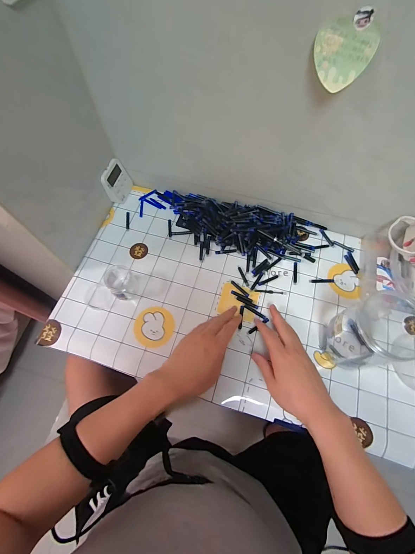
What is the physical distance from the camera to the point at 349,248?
0.579 m

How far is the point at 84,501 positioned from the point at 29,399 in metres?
0.919

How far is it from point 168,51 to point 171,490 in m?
0.683

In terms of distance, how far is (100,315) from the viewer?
50.4cm

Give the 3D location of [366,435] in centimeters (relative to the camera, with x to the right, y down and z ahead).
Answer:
(26.6, 26.4, 43.1)

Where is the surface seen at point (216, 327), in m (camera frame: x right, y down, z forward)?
(0.016, 0.086, 0.439)

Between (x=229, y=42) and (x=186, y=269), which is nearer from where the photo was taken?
(x=229, y=42)

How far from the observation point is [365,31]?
0.298 meters

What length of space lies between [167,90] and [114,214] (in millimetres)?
280

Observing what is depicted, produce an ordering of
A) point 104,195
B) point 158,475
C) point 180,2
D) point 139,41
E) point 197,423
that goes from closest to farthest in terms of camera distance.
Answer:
point 180,2, point 139,41, point 158,475, point 104,195, point 197,423

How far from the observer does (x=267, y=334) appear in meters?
0.441

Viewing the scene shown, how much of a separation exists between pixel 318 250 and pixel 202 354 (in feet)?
1.182

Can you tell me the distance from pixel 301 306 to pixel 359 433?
23.3 cm

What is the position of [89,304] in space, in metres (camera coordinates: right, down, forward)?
(-0.233, 0.054, 0.511)

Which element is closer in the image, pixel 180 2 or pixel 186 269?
pixel 180 2

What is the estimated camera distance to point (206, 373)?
385 millimetres

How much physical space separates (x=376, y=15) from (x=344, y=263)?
398 millimetres

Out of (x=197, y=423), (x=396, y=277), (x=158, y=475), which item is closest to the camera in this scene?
(x=158, y=475)

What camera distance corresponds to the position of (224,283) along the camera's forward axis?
0.540 meters

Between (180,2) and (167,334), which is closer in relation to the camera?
(180,2)

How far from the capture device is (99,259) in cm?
56.1

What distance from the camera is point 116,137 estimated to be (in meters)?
0.560

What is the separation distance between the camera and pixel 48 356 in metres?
1.250
